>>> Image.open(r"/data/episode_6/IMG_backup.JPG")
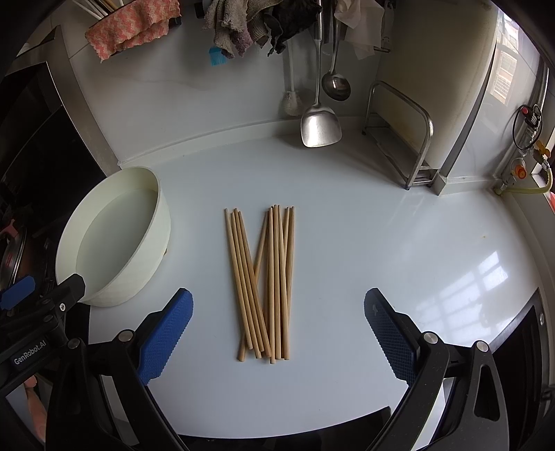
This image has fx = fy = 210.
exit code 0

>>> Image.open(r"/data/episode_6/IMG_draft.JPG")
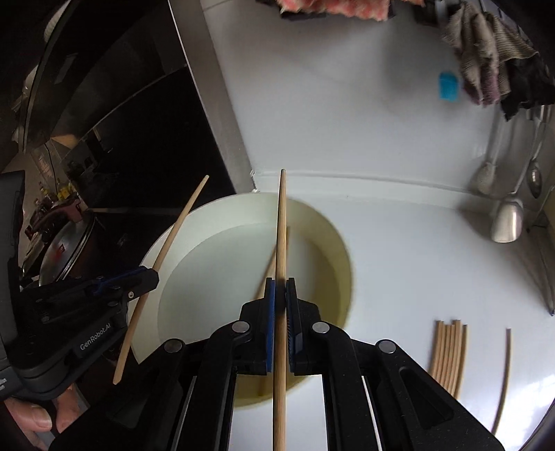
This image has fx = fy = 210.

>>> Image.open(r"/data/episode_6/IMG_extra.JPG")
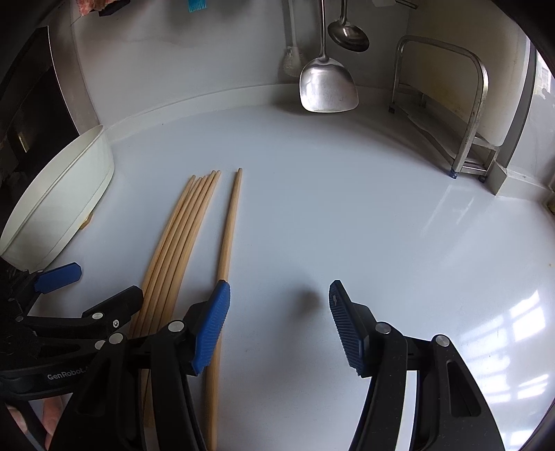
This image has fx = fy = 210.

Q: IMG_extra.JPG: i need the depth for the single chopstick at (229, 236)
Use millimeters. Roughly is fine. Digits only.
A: 164
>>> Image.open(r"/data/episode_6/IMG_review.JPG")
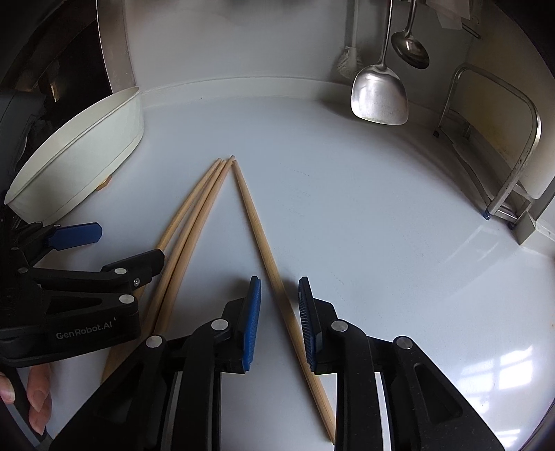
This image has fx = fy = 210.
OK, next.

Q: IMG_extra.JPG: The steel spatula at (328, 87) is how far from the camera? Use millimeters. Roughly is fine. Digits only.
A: 263
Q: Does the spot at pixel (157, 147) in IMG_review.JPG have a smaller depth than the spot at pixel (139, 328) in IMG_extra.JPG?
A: nope
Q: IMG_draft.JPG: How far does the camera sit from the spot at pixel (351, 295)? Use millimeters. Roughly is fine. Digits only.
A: 182
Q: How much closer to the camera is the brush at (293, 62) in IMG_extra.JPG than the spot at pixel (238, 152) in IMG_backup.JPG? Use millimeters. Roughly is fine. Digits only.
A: 186
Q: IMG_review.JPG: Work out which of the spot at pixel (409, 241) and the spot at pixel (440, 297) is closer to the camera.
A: spot at pixel (440, 297)
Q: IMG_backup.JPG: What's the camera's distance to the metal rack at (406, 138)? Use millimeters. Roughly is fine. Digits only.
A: 363
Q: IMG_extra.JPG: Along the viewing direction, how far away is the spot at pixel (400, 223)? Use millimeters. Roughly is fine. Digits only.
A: 161
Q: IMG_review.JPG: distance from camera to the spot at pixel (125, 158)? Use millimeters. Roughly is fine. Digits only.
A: 213
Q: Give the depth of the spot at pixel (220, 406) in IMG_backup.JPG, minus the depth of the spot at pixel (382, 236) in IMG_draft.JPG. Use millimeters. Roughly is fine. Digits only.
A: -120
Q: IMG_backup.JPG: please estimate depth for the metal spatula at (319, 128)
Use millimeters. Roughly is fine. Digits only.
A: 410
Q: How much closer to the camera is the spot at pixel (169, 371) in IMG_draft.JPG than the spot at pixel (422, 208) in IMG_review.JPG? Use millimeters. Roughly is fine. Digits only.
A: 121
